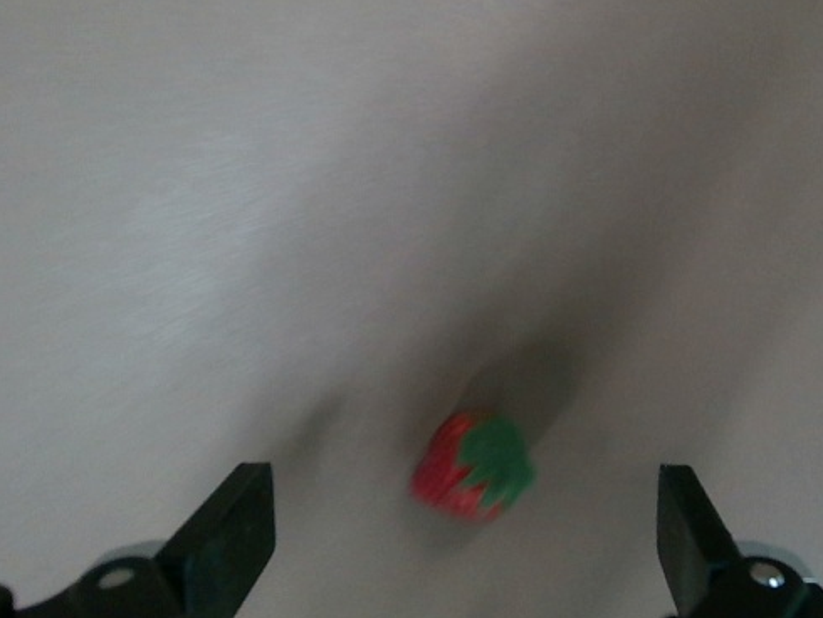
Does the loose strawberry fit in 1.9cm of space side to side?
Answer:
no
